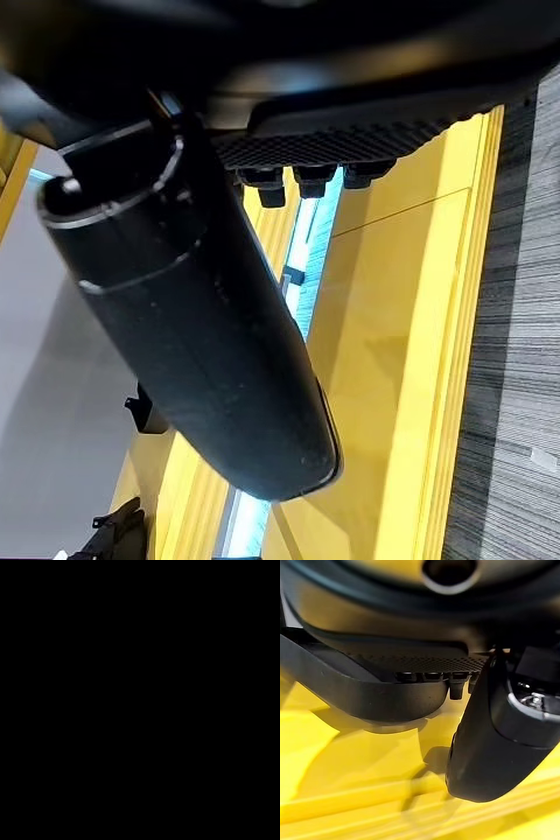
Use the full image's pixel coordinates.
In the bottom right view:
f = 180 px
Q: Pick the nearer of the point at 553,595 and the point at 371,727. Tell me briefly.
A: Going with the point at 553,595.
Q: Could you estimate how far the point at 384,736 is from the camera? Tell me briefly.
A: About 13.0 cm from the camera.
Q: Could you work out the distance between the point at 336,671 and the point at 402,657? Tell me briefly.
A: Best guess: 9.2 cm.
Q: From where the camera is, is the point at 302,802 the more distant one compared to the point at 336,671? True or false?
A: False.
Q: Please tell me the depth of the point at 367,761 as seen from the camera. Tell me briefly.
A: Close to 11.2 cm.
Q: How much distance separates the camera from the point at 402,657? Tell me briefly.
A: Close to 7.0 cm.
